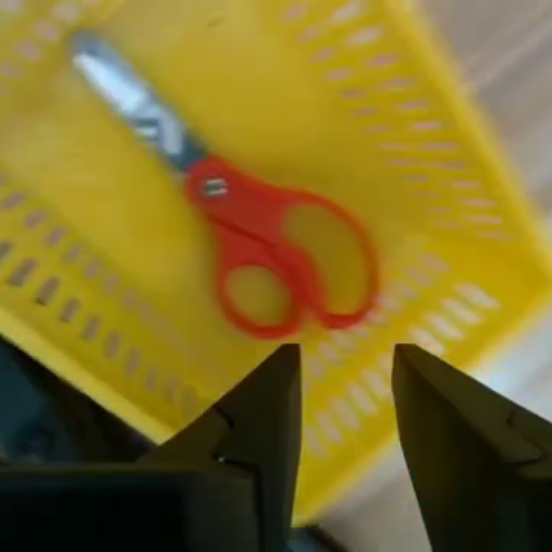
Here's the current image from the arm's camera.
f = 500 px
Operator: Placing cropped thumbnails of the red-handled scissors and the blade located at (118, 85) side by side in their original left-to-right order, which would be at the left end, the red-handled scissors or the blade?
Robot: The blade.
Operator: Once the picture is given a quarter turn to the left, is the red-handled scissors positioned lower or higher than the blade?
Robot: Higher.
